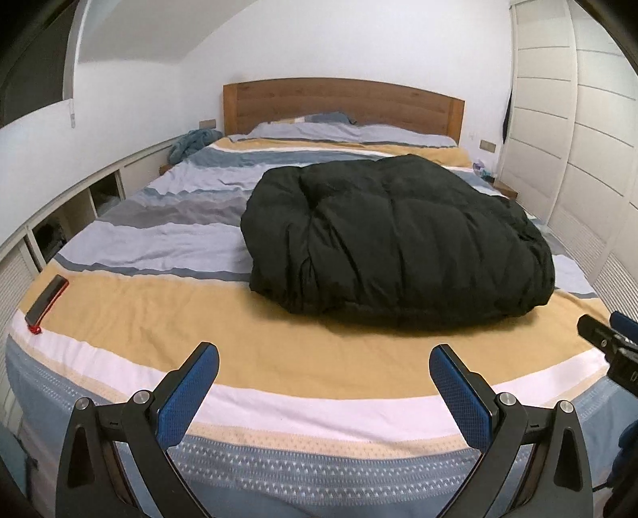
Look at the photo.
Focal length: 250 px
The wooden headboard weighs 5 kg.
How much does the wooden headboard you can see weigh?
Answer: It weighs 5 kg
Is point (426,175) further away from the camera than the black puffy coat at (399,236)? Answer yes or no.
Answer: Yes.
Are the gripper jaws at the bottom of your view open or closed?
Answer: They are open
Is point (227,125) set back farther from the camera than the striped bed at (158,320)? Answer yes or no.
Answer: Yes.
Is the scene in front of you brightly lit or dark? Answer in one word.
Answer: Bright
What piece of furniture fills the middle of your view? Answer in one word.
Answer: Bed
